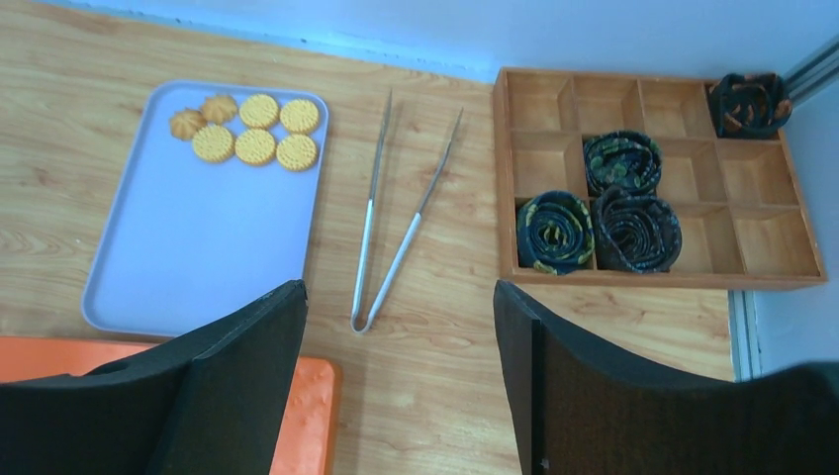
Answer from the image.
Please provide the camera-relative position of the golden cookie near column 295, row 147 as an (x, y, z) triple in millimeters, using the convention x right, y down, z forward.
-143, -104, 507
